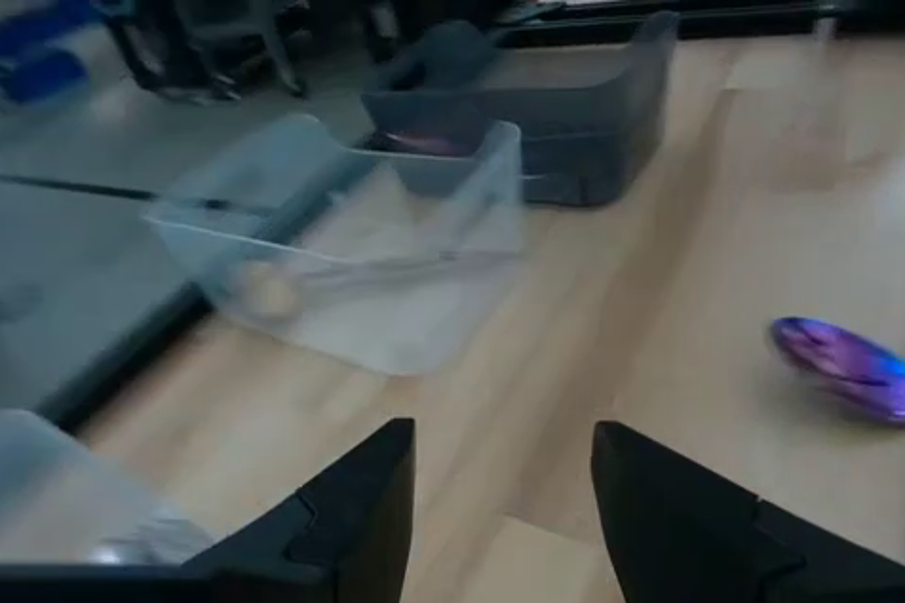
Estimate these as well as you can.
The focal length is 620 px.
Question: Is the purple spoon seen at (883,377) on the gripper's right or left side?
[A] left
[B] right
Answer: B

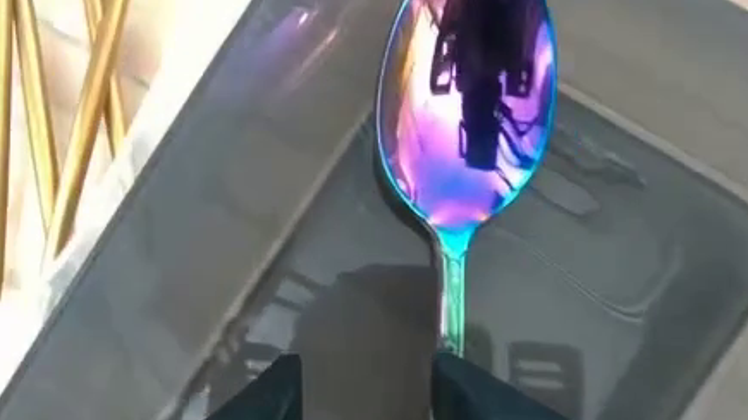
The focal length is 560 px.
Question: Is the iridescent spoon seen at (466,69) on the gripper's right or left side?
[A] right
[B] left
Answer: A

